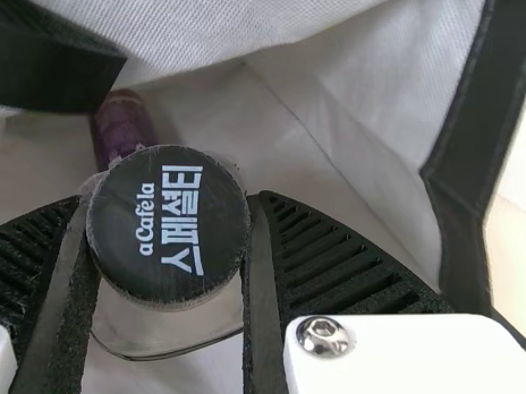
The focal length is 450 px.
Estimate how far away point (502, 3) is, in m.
0.11
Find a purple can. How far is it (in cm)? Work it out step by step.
Position in the image: (120, 127)
Endpoints: (92, 138), (148, 112)
Size in the image = √((148 - 92)² + (138 - 112)²) = 62 px
True size ≈ 5.6 cm
Distance from the camera = focal length × true size / size in the image = 450 × 5.6 / 62 = 40.6 cm
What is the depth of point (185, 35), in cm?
15.0
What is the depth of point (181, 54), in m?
0.15
